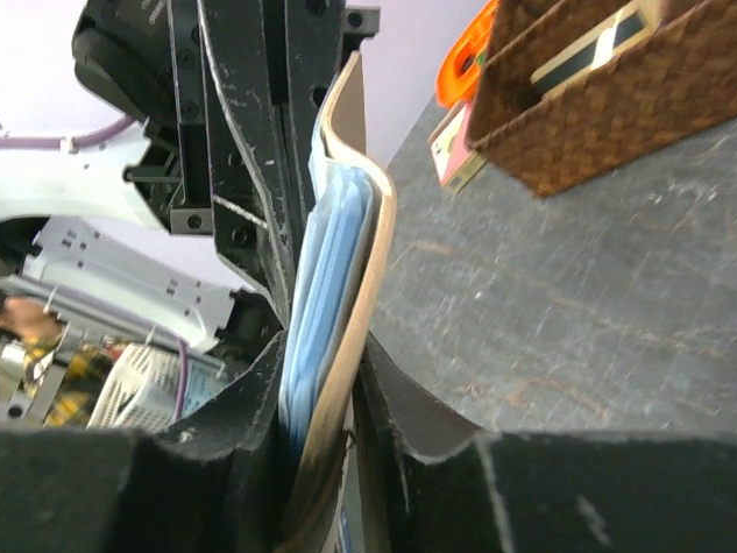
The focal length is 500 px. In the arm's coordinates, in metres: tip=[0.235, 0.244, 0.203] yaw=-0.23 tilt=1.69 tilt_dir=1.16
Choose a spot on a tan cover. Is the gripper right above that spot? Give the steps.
Tan cover: pixel (362, 306)
Where the gripper would land: (701, 515)
Offset right in the picture: about 0.040 m, after correcting for the viewing angle (in raw pixels, the point is left of the landing spot)
Offset up in the picture: about -0.035 m, after correcting for the viewing angle (in raw pixels, the point is above the landing spot)
Picture right, in the arm's axes = (cos(yaw), sin(yaw)) = (cos(-0.23), sin(-0.23)) = (0.974, -0.228)
Picture up, in the arm's axes = (-sin(yaw), cos(yaw)) = (0.228, 0.974)
Move = offset right * picture right + offset up * picture up = 0.040 * (0.974, -0.228) + (-0.035) * (0.228, 0.974) = (0.031, -0.043) m
Target = tip + move = (0.235, 0.244) + (0.031, -0.043) = (0.266, 0.201) m
Distance to move = sqrt(0.031^2 + (-0.043)^2) = 0.053 m
Lined up (within 0.02 m)? 0.053 >= 0.02, so no
